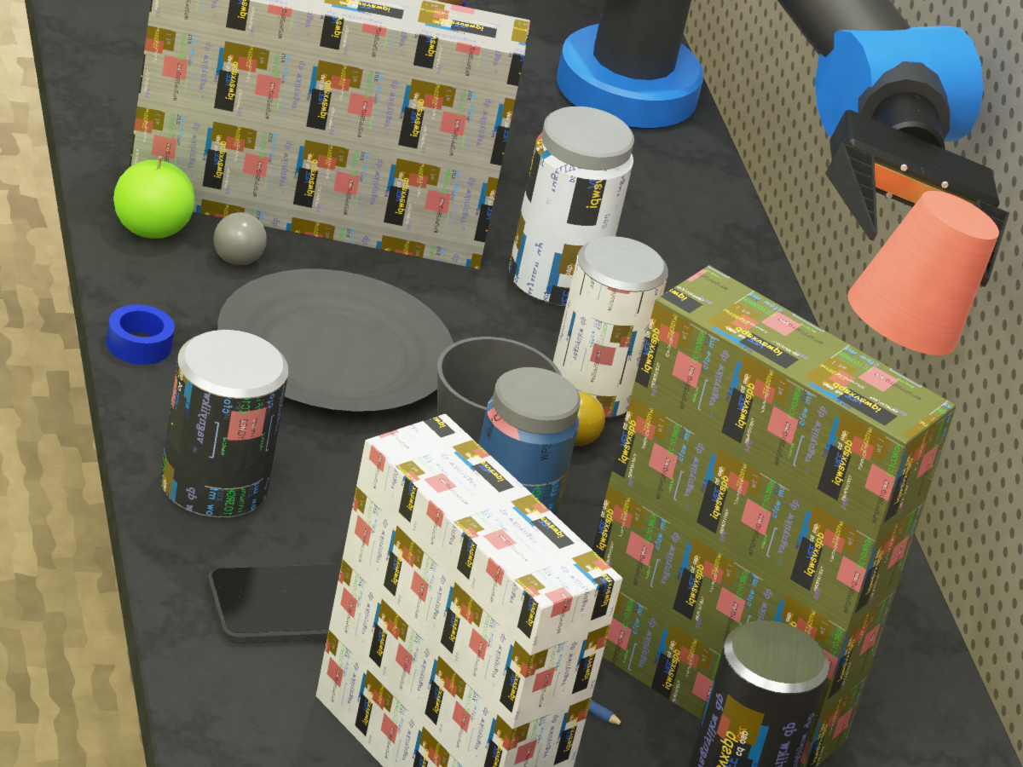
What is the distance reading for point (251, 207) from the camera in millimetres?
2448

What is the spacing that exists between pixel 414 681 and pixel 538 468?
214 mm

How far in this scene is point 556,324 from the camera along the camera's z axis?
2423mm

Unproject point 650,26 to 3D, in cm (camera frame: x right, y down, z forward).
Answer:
(11.5, -29.5, 264.4)

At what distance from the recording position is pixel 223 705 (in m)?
2.015

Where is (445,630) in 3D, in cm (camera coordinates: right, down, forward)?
(-3.9, 14.7, 190.1)

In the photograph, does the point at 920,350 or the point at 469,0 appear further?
the point at 469,0

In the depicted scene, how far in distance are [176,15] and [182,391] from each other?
369mm

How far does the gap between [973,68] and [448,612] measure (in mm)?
847

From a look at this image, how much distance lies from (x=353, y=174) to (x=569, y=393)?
39.4 cm

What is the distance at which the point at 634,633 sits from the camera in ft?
6.862

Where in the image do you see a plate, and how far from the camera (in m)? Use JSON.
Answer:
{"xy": [343, 337], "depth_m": 2.352}

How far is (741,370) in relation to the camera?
1.949 m

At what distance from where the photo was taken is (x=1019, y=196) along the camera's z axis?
254.7 centimetres

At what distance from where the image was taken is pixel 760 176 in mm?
3132

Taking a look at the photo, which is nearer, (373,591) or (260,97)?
(373,591)

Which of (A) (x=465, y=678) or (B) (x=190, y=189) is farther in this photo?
(B) (x=190, y=189)

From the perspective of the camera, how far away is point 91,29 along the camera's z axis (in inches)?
104.23
